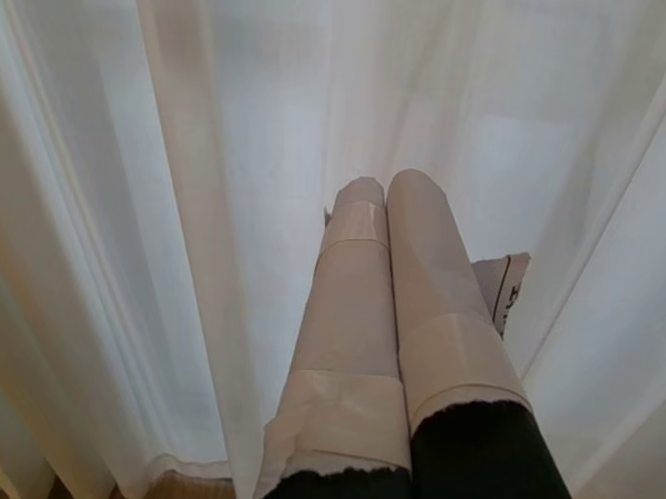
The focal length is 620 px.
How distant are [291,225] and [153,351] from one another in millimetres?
339

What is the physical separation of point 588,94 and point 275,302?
17.23 inches

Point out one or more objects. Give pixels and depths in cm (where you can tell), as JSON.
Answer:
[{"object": "curtains", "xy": [5, 224], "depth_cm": 61.6}, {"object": "small printed tag", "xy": [507, 285]}]

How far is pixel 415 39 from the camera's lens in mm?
498

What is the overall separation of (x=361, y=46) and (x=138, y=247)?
0.364 meters

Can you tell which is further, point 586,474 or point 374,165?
point 586,474

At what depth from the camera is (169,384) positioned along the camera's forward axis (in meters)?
0.960

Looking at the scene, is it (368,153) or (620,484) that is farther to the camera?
(620,484)

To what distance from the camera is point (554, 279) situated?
0.700 metres

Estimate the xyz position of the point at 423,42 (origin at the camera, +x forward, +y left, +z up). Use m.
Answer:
(0.501, -0.074, 0.169)

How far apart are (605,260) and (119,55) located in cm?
54.3

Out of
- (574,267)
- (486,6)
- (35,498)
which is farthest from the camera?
(35,498)

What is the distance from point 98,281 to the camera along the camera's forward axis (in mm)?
737

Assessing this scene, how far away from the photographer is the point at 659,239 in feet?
2.168

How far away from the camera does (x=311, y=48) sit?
510 millimetres

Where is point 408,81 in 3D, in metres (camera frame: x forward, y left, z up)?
(0.530, -0.064, 0.145)

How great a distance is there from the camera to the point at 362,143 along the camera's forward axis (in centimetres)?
58.6

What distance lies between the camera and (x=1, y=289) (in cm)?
67.1
